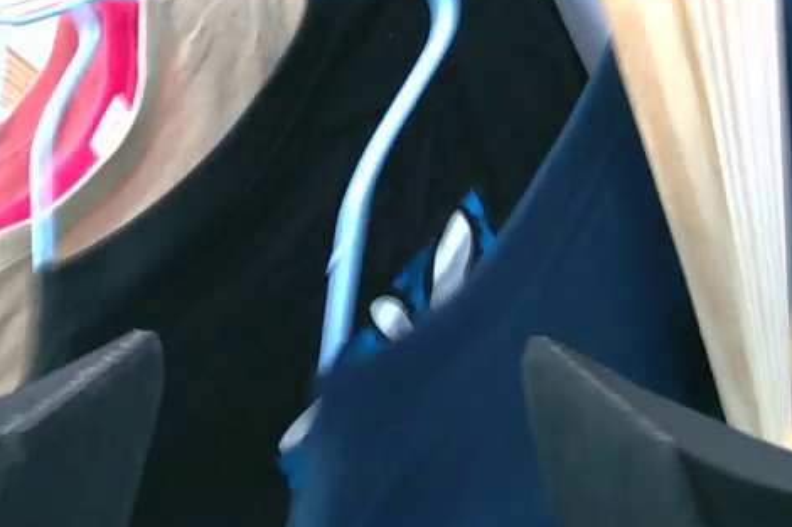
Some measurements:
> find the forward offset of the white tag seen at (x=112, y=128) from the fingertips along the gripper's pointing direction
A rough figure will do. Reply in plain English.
Ignoring sideways offset, the white tag seen at (x=112, y=128) is ahead of the fingertips along the tool axis by 20 cm.
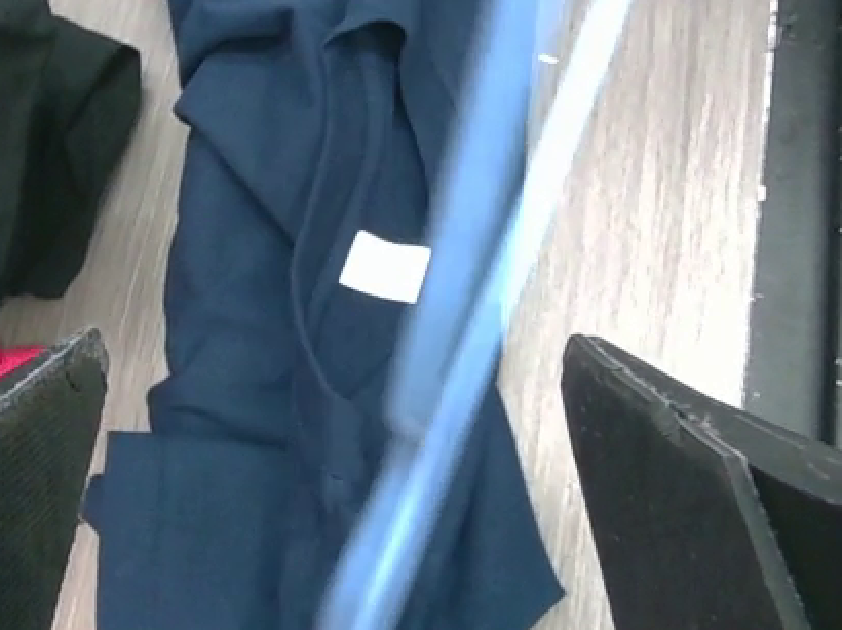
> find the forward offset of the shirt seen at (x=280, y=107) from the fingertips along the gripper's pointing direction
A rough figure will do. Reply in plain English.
Ignoring sideways offset, the shirt seen at (x=280, y=107) is ahead of the fingertips along the tool axis by 18 cm.
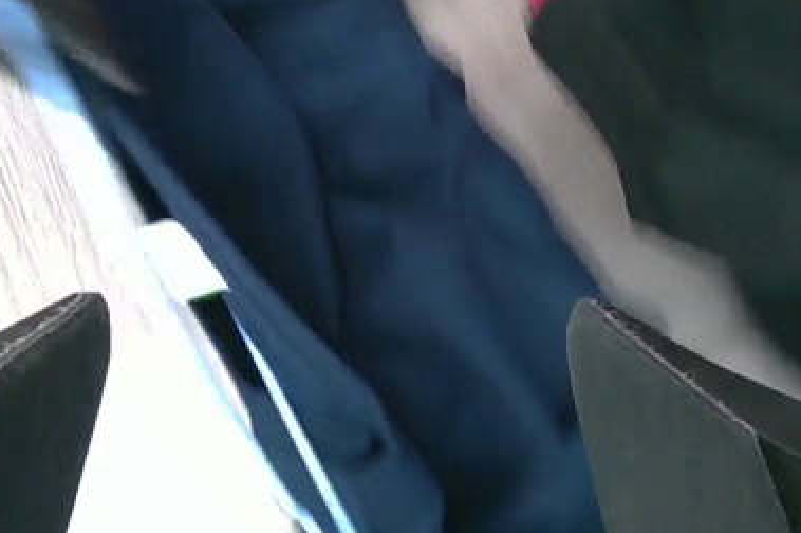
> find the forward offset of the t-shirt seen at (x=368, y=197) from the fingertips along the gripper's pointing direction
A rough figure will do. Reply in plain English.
Ignoring sideways offset, the t-shirt seen at (x=368, y=197) is ahead of the fingertips along the tool axis by 13 cm.
